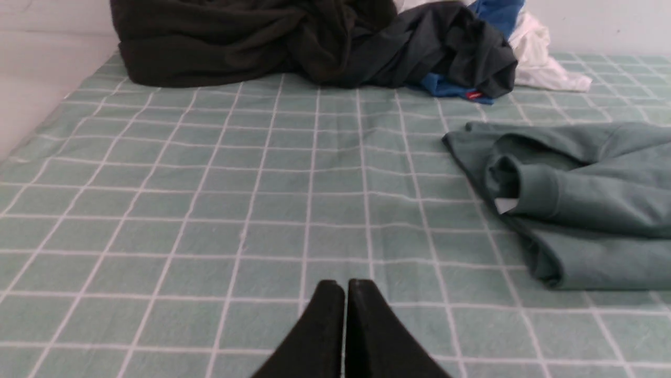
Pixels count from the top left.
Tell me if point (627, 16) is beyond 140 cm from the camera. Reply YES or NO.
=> NO.
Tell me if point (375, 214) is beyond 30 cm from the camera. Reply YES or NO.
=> YES.
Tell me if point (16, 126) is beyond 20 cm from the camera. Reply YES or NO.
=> YES.
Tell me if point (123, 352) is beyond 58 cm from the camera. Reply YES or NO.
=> NO.
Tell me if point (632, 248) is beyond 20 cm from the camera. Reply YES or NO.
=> YES.
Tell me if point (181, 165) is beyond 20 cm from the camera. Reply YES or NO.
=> YES.
